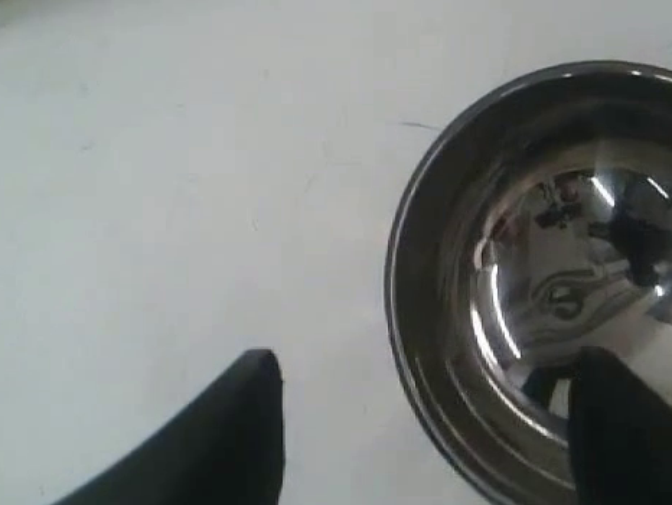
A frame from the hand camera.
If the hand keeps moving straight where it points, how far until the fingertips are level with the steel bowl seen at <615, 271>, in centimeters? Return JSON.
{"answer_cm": 7.6}
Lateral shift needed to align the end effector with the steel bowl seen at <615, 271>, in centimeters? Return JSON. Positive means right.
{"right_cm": 5.2}
